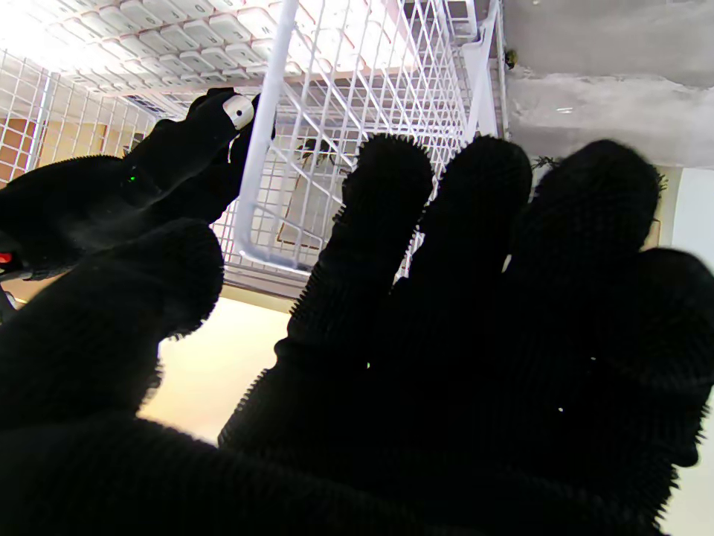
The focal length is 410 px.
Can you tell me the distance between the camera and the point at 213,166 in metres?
0.24

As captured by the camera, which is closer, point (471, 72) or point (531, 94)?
point (471, 72)

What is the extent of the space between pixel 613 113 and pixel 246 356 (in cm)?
47.2

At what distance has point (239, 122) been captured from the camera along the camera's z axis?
0.682ft

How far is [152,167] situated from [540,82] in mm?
248

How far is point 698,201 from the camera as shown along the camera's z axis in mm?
410

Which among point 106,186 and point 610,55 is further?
point 610,55

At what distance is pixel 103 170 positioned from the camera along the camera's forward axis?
18.7 cm

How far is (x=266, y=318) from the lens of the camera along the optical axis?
0.55 metres

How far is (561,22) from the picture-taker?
21.8 cm

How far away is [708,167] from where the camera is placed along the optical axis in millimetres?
338

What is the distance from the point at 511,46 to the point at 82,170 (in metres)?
0.24

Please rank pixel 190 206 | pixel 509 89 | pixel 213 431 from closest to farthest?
1. pixel 190 206
2. pixel 509 89
3. pixel 213 431

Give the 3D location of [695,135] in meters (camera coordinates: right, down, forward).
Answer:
(0.252, -0.098, 0.296)

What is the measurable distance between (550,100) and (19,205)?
12.77 inches

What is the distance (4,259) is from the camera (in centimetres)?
17.2

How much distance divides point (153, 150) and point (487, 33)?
17.0 centimetres

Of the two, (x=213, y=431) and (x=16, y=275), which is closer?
(x=16, y=275)

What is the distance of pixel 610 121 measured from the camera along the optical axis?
0.994ft

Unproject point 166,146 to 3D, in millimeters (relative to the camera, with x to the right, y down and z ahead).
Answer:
(-87, -56, 189)

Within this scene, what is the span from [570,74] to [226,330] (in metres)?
0.48

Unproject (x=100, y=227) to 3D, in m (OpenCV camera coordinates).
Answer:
(-0.123, -0.019, 0.197)

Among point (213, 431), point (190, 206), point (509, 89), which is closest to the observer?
point (190, 206)
